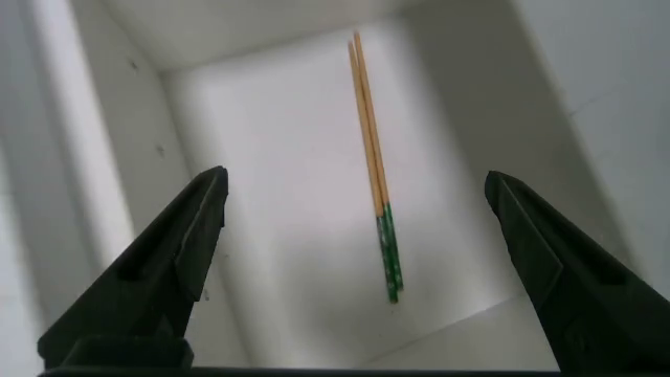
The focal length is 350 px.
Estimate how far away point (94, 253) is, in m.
0.136
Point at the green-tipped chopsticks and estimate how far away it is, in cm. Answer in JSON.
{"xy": [373, 178], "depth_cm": 30.8}
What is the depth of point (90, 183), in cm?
14.7
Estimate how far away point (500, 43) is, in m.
0.342
